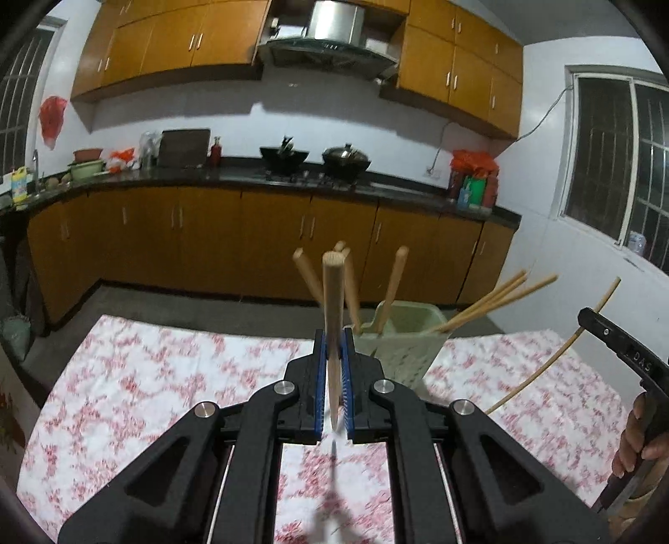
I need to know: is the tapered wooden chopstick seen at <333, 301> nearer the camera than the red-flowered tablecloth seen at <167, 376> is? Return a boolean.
true
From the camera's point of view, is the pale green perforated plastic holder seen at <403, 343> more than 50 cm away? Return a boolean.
false
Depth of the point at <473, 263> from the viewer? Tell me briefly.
It's 170 cm away.
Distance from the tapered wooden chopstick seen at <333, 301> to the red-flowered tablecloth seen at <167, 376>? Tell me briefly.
My estimate is 36 cm.
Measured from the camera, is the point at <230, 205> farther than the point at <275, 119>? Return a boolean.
false
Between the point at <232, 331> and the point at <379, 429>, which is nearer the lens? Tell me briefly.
The point at <379, 429> is closer.
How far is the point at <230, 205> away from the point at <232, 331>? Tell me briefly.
I get 69 cm.
